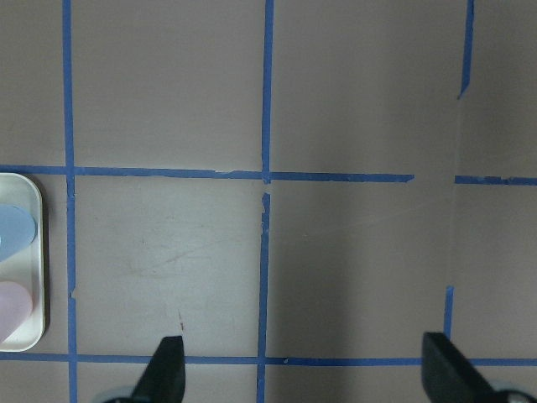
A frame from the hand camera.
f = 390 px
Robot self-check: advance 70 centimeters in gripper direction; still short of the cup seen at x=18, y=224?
no
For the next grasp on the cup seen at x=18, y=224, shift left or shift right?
To bring the tool in line with the cup seen at x=18, y=224, nudge it left.
